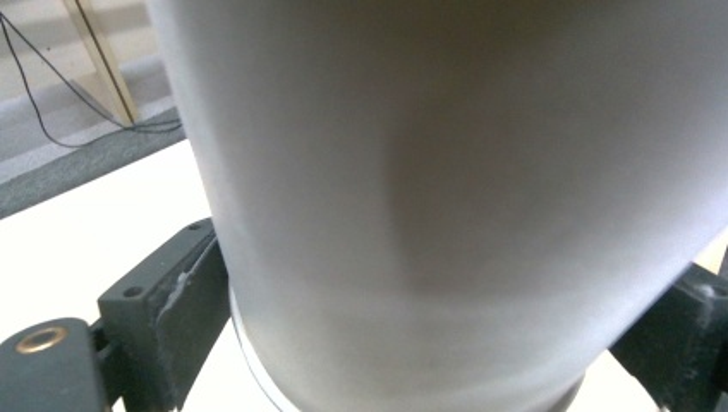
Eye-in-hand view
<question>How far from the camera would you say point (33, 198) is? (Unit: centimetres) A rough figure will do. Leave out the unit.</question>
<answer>121</answer>
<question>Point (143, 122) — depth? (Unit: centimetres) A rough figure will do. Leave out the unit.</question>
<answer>150</answer>
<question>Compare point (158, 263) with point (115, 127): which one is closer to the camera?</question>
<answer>point (158, 263)</answer>
